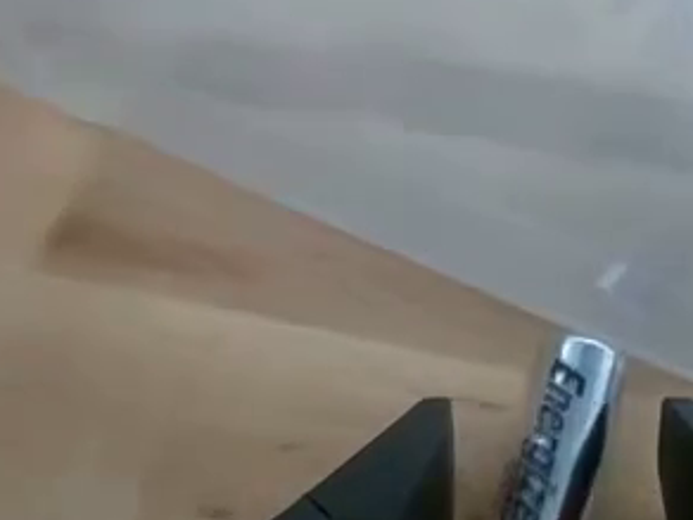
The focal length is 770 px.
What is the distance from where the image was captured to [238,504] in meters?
0.119

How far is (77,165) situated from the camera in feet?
0.528

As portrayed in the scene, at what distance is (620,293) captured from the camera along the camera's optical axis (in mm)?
120

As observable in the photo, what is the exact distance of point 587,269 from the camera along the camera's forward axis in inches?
4.86

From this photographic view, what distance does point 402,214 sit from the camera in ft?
0.451

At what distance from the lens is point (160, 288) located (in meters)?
0.142

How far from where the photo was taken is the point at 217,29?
171 millimetres

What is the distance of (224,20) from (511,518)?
12.0 cm

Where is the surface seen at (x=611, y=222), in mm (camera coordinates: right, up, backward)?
(45, 7, -127)

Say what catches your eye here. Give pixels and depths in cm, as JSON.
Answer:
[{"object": "silver battery", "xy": [537, 492], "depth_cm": 10.3}]

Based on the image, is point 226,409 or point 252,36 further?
point 252,36

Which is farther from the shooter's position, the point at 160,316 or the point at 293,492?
the point at 160,316

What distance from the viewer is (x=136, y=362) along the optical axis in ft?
0.445

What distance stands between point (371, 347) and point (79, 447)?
0.159ft

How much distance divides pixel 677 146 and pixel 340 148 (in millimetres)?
62

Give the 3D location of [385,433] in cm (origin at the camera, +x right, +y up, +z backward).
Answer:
(0.5, -2.1, -9.1)
